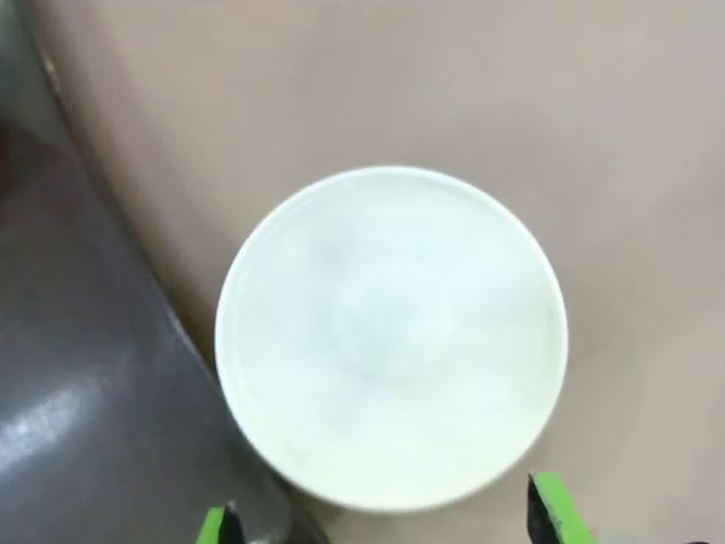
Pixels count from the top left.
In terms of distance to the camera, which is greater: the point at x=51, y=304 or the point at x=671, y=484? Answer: the point at x=671, y=484
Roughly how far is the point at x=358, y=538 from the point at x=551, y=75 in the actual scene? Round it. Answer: 21 centimeters
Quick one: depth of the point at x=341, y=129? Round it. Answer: 19 centimeters
